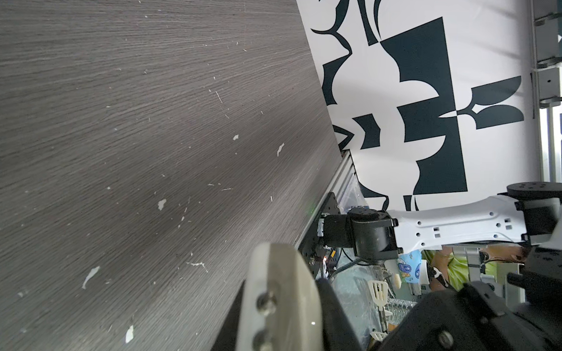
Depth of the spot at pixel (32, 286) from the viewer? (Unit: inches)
6.7 inches

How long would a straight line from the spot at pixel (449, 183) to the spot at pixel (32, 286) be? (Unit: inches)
31.6 inches

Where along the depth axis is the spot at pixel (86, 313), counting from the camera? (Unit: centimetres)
19.4 centimetres

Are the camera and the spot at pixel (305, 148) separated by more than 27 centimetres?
Yep

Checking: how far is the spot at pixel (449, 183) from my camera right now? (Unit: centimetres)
65.7 centimetres

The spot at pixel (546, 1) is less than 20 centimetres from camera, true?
Nope

